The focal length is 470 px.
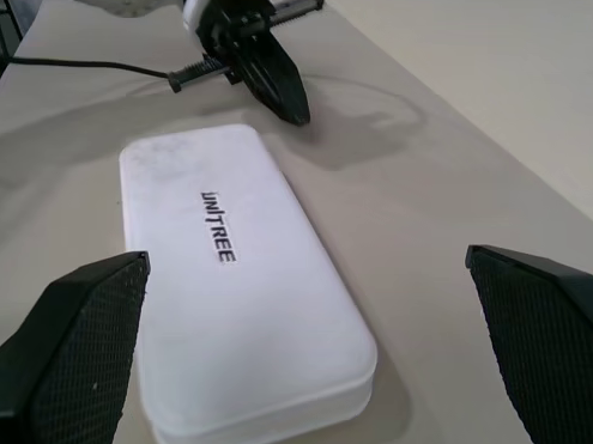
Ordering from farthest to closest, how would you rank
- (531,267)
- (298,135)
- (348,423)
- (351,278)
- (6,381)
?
(298,135) > (351,278) > (348,423) > (531,267) > (6,381)

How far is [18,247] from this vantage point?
22.7cm

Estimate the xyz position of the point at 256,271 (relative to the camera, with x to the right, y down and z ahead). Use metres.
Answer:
(-0.016, 0.020, 0.189)

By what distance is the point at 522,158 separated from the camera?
0.301 meters

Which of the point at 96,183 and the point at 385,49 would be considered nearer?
the point at 96,183

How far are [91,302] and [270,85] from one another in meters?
0.254

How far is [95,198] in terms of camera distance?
0.851 feet

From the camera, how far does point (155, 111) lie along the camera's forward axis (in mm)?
346

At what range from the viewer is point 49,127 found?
1.069 feet

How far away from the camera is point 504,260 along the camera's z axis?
9.1 cm

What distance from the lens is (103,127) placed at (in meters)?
0.326

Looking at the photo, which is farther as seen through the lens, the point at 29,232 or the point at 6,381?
the point at 29,232

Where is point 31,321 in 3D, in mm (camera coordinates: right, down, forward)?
(-38, 14, 65)

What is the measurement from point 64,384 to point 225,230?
0.149 m

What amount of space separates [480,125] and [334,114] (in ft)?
0.332

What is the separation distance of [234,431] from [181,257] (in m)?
0.079

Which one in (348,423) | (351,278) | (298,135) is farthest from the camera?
(298,135)

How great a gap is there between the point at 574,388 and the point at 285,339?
104 millimetres

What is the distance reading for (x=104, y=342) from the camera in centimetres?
7.4

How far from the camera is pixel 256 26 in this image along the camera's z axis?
30.6 centimetres

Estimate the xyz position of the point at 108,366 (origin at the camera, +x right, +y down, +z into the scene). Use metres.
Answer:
(-0.031, 0.024, 0.075)

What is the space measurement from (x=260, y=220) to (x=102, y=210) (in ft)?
0.317

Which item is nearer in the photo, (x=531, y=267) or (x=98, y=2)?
(x=531, y=267)
